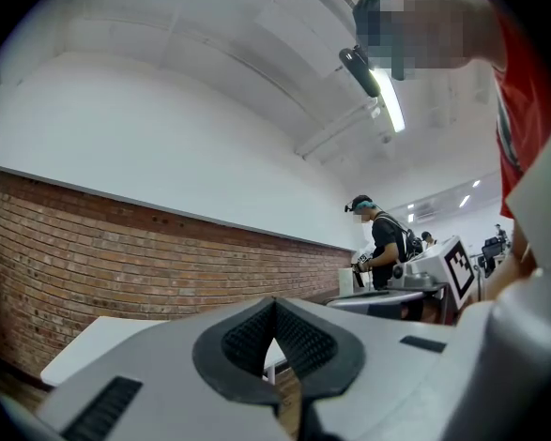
What's the length of the vector from pixel (264, 144) to pixel (357, 114)?
Options: 10.81 m | 1.29 m | 5.33 m | 2.63 m
1.29 m
Pixel (386, 219) from pixel (141, 235), distance?
Options: 1.18 m | 0.76 m | 1.83 m | 2.85 m
1.83 m
Could you check if pixel (273, 231) is closer to the camera than 1 m?
Options: Yes | No
No
From this vantage point, how far off is pixel (345, 250)?
Options: 4.88 m | 2.64 m
2.64 m
